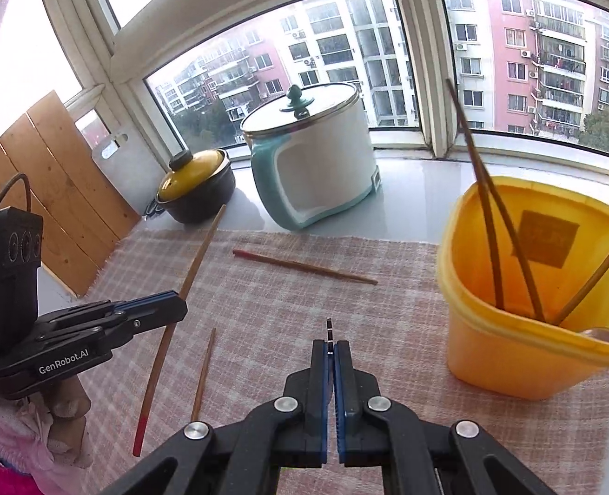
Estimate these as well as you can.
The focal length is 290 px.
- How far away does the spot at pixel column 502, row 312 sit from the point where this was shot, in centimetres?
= 10.1
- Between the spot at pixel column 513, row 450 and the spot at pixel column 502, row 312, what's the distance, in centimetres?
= 16.1
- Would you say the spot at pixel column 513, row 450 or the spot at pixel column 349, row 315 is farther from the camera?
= spot at pixel column 349, row 315
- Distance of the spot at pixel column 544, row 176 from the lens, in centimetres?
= 32.8
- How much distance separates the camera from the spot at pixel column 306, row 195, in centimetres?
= 36.8
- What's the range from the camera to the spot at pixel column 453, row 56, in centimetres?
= 33.0
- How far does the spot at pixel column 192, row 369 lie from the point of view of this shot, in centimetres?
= 30.5
